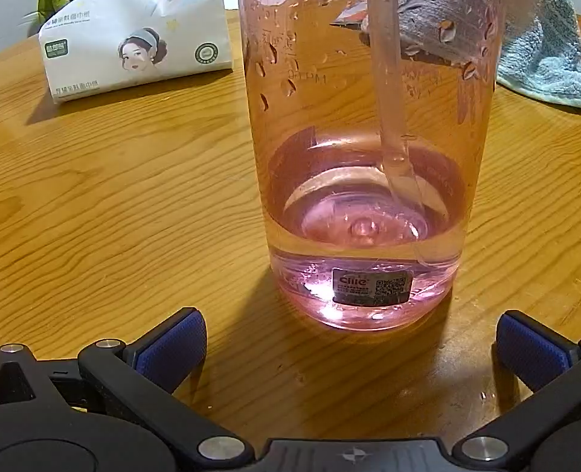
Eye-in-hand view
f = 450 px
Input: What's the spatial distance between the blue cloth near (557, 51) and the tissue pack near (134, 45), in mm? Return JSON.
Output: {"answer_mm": 336}
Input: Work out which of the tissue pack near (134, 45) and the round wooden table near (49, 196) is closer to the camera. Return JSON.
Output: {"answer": "round wooden table"}
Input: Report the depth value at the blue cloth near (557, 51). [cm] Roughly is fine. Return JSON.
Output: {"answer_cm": 30}
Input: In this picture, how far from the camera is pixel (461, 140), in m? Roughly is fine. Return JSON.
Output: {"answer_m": 0.10}
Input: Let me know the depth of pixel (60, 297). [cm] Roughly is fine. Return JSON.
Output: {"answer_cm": 18}
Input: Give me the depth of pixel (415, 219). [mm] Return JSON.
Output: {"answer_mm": 116}
